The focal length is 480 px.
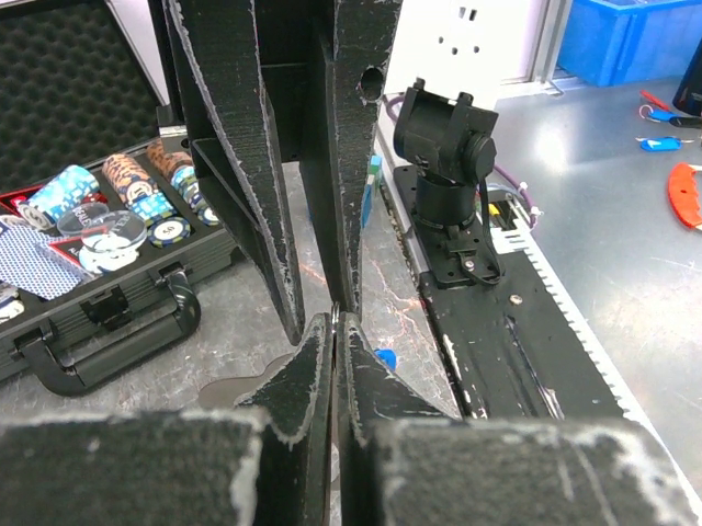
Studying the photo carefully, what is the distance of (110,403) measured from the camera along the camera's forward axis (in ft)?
1.26

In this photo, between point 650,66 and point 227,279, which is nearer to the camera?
point 227,279

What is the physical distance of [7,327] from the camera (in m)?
0.37

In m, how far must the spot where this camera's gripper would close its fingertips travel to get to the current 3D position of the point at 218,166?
0.07

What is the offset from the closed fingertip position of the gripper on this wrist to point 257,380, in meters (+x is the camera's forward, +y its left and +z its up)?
(0.246, 0.074, -0.080)

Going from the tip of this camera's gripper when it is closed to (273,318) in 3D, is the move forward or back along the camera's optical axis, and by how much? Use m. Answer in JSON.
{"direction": "forward", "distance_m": 0.293}

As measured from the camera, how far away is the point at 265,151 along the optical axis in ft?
0.45

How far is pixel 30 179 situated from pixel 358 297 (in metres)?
0.53

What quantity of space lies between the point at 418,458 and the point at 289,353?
385mm

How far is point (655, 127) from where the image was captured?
638 mm

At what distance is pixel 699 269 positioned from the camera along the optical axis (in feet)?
1.51

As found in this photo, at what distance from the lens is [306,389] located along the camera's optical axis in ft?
0.29

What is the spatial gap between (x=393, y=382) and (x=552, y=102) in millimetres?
715

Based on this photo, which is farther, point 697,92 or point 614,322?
point 697,92

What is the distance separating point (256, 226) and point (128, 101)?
1.692 feet

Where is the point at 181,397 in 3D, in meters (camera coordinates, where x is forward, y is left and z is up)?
(0.387, 0.140, -0.111)

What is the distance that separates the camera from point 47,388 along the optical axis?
0.37 meters

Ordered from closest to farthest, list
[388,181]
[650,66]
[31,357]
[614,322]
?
[31,357] < [614,322] < [388,181] < [650,66]

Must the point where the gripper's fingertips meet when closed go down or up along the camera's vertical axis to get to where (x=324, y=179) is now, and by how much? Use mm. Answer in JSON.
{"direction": "up", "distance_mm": 46}

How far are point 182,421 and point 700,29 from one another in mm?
899

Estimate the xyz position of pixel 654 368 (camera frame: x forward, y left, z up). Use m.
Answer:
(0.388, -0.247, -0.086)

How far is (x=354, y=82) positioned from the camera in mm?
138

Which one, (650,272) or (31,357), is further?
(650,272)

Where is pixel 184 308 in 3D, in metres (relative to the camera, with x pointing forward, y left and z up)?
(0.417, 0.147, -0.040)

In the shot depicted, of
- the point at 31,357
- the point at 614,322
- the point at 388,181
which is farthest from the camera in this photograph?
the point at 388,181

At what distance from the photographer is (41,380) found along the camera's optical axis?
371mm

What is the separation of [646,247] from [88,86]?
65.2 cm
